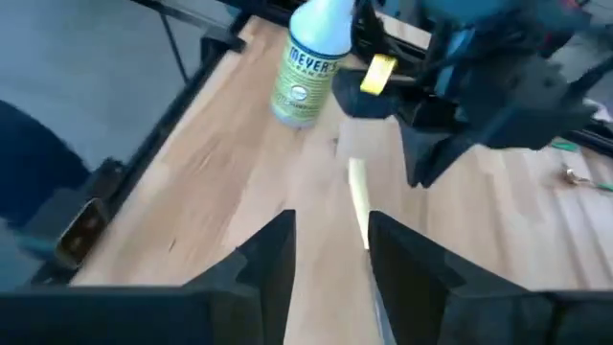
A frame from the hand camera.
What is the distance between the camera and the blade @ (356, 193) in millimeters? A rough figure will do. Spell it out.
three hundred fifty-six millimetres
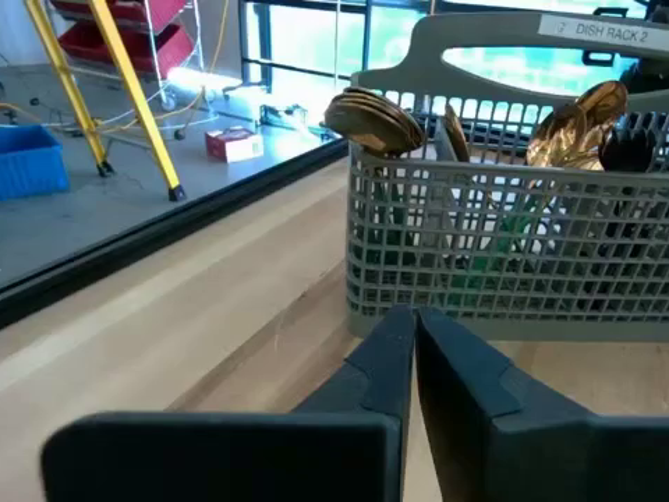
What is the distance between the camera and the gold spoons @ (371, 124) in millimeters? A rough figure will do. Spell it out.
two hundred sixteen millimetres
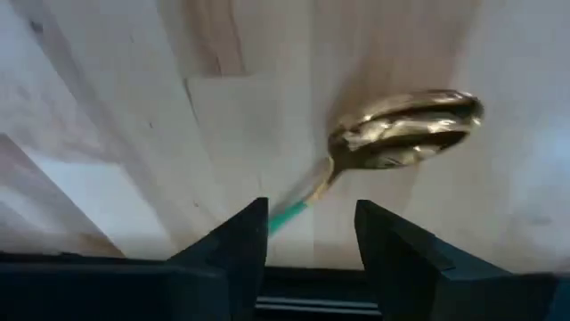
What is the distance between the camera and point (423, 131) in millimeters? A rough figure will do. Spell it out.
one hundred eight millimetres
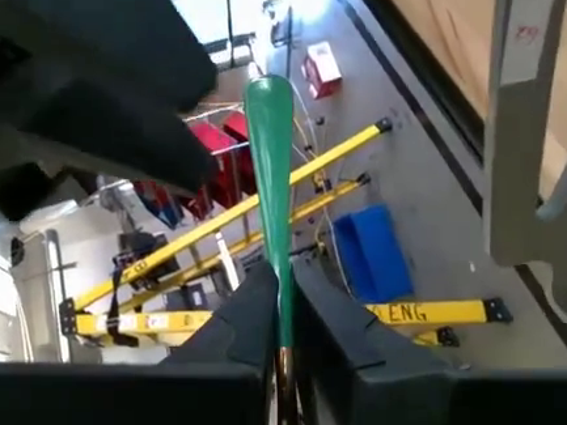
What is the distance between the camera and the smooth green handle @ (273, 181) in millimeters? A rough figure will do. Spell it out.
ninety-eight millimetres
